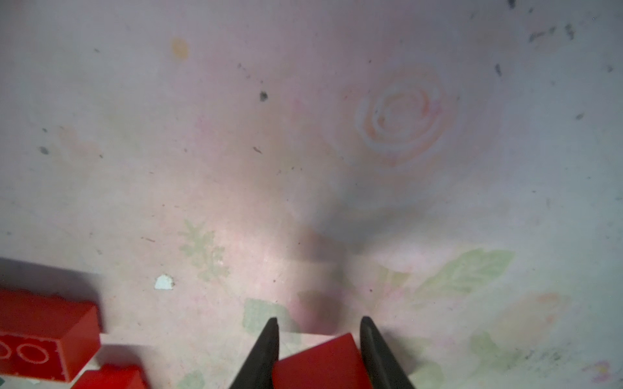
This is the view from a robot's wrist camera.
distance from camera to the red brick near (320,363) - 0.079 m.
distance from camera to point (508,119) - 0.094 m.
distance from camera to point (107,218) - 0.106 m.
distance from camera to point (232,167) - 0.098 m.
distance from camera to point (539,375) - 0.163 m.
